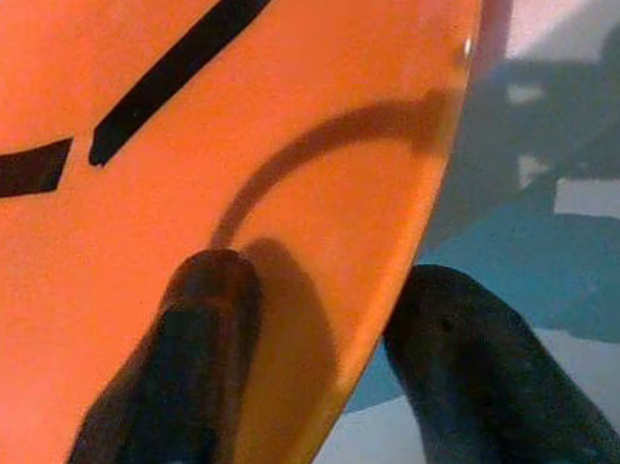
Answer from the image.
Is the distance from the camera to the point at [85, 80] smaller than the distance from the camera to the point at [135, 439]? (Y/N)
N
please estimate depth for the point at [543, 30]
approximately 8.8 centimeters
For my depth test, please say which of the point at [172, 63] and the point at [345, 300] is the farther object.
the point at [172, 63]
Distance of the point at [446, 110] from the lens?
approximately 8.6 centimeters
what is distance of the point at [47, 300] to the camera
approximately 14.7 centimeters
